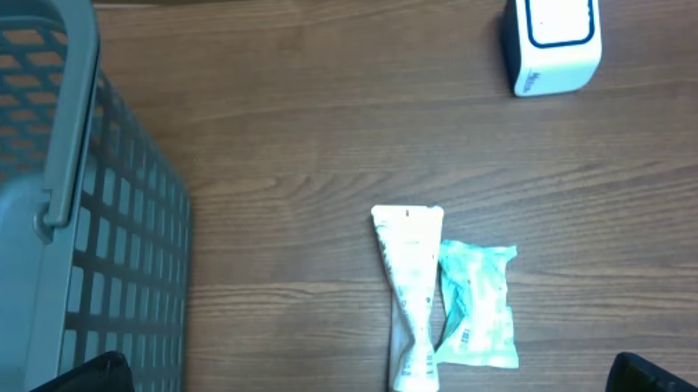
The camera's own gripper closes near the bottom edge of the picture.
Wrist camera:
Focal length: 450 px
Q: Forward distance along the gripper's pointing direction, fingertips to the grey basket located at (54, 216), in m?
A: 0.133
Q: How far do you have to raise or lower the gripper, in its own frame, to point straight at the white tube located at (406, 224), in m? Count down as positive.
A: 0.141
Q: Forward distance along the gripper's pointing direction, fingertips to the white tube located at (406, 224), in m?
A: 0.350
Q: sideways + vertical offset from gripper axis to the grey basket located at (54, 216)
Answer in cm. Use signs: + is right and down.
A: -15.4, 2.6
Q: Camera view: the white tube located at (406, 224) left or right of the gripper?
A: right
